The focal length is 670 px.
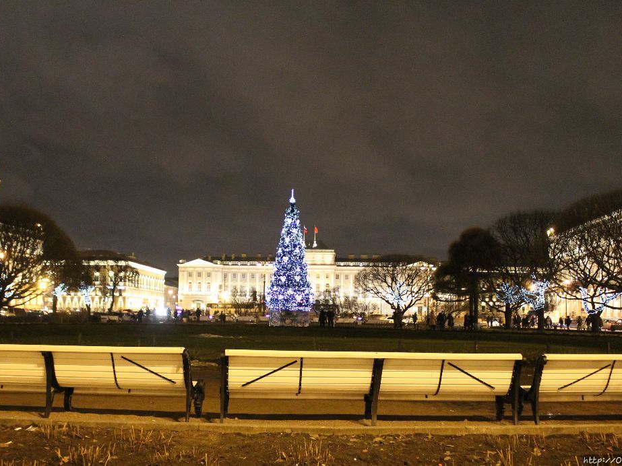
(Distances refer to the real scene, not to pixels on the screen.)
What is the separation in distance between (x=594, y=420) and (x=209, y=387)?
698 cm

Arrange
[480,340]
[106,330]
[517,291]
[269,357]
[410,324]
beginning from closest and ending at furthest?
[269,357] < [480,340] < [106,330] < [517,291] < [410,324]

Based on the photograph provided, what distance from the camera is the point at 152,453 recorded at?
7963mm

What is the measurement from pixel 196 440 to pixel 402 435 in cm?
276

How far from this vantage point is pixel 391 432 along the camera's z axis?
9.13 m

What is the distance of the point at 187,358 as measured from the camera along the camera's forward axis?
9202 millimetres

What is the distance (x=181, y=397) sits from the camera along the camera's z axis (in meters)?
11.9

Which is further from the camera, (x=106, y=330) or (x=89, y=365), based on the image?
(x=106, y=330)

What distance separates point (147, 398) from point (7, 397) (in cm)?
233

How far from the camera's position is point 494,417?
1073cm

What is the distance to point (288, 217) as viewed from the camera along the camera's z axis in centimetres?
6013

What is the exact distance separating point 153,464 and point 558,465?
468 cm

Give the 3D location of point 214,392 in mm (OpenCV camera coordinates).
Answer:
(-1816, 3011, 12545)

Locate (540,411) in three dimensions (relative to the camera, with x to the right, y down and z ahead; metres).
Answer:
(3.91, 3.04, 11.67)

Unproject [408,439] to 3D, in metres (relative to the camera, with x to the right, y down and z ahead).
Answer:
(1.27, 2.72, 8.93)

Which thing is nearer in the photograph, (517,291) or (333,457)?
(333,457)

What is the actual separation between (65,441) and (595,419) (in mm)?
8001

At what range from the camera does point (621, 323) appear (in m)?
75.0

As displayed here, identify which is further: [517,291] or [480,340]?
[517,291]

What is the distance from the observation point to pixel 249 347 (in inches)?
968

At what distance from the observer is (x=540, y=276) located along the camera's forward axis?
56.7 meters

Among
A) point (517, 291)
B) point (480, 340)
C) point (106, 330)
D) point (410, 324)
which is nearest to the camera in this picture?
point (480, 340)

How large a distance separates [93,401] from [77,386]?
5.07 feet
